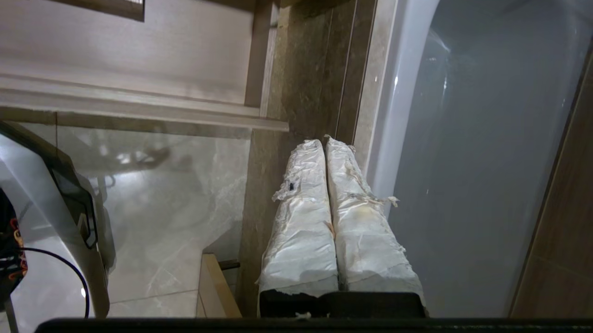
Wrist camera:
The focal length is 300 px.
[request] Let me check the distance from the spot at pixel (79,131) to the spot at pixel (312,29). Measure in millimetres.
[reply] 690 millimetres.
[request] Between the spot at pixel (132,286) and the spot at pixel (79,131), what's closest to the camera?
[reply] The spot at pixel (79,131).
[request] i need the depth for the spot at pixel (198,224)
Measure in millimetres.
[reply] 1060 millimetres.
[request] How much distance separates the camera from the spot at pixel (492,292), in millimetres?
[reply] 1076 millimetres.
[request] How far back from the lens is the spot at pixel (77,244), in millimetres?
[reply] 700 millimetres.
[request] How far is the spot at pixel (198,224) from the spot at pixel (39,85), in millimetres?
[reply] 664 millimetres.
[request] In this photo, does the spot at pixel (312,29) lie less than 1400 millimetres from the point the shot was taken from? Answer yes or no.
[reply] Yes.
